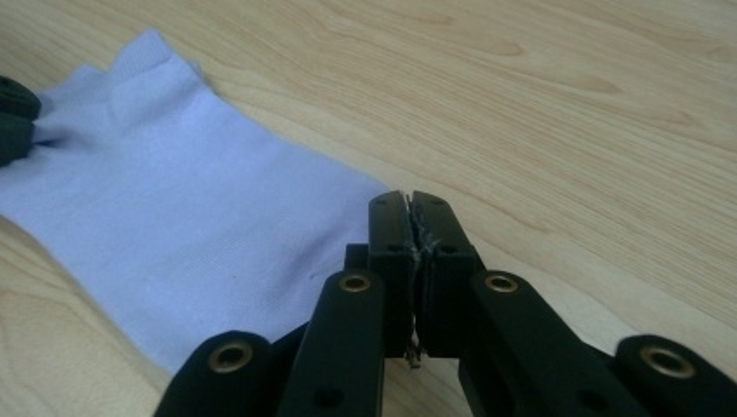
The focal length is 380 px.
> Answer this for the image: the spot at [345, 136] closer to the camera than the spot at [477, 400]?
no
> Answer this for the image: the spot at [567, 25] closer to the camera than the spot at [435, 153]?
no
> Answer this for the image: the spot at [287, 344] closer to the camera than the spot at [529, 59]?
yes
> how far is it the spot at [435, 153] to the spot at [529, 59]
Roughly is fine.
8 cm
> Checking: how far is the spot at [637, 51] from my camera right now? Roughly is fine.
20 cm
